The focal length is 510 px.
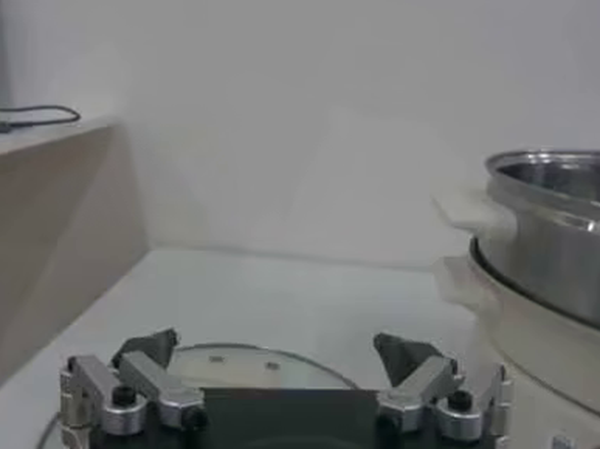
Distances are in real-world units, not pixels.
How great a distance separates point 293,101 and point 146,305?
35.7 centimetres

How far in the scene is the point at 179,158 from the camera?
78.9 centimetres

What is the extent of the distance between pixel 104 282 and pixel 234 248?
0.820 feet

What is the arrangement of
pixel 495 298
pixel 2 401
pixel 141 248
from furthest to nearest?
pixel 141 248, pixel 2 401, pixel 495 298

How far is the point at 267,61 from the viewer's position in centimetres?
73.8

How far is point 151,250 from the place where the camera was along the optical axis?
832 mm

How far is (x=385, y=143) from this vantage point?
29.32 inches

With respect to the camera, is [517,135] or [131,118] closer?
[517,135]

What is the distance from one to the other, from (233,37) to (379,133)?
0.254m

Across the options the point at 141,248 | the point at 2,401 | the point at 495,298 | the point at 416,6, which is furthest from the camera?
the point at 141,248

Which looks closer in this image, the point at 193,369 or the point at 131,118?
the point at 193,369

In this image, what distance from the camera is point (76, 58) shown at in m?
0.771

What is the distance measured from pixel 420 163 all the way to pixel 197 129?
0.336m

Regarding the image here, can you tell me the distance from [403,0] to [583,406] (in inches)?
21.66

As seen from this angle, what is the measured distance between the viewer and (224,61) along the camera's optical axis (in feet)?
2.446

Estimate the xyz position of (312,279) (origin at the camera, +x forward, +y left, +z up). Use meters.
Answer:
(0.712, -0.015, -0.076)

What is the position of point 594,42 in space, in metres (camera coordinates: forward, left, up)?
(0.681, -0.377, 0.235)

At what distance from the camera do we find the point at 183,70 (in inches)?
29.74

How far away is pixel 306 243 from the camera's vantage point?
79.3 cm

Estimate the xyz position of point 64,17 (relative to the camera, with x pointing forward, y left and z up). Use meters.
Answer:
(0.760, 0.369, 0.323)

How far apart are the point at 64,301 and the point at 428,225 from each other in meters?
0.636

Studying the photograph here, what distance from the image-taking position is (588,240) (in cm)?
32.3

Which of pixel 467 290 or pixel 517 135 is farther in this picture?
pixel 517 135
